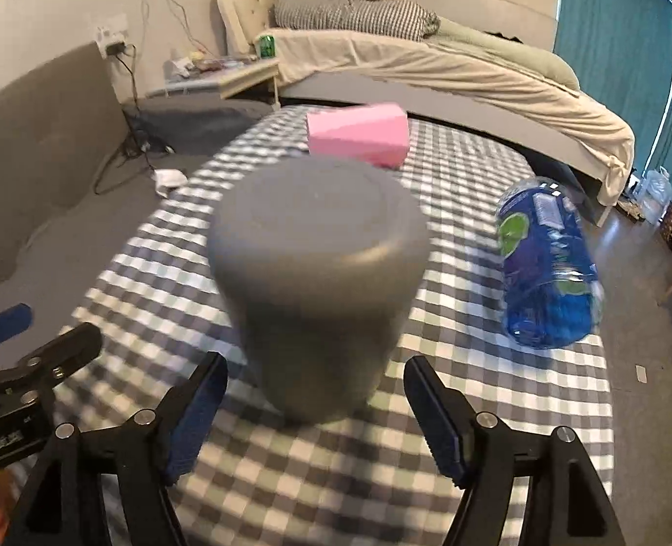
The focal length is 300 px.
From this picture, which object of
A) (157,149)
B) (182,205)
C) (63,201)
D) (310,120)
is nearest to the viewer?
(182,205)

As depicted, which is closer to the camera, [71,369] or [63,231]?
[71,369]

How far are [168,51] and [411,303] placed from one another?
141.6 cm

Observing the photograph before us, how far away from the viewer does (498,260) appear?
0.214 meters

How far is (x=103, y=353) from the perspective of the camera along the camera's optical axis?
0.465 ft

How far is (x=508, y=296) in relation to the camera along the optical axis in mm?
154

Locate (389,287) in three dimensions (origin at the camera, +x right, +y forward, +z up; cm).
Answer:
(1.3, 7.2, -0.4)

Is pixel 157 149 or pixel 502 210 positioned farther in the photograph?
pixel 157 149

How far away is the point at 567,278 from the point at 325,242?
0.130 meters

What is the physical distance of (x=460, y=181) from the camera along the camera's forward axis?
11.49 inches

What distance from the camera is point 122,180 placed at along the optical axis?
2.154 feet

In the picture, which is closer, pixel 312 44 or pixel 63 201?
pixel 63 201

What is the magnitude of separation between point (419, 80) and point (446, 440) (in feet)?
4.554

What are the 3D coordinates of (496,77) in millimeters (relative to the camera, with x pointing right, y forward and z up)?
(699, 947, 828)

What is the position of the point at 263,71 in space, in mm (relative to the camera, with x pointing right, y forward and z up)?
(-287, 1028, 843)

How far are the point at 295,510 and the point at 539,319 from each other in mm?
160

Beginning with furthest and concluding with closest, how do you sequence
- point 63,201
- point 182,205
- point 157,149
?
point 157,149 > point 63,201 > point 182,205

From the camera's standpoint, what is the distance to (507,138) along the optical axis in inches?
43.21

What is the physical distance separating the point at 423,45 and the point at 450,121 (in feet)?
1.243

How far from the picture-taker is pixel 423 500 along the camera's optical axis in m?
0.106

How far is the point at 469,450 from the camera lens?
0.206 ft

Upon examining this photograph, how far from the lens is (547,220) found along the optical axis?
5.86 inches

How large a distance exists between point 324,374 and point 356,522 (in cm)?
8.1
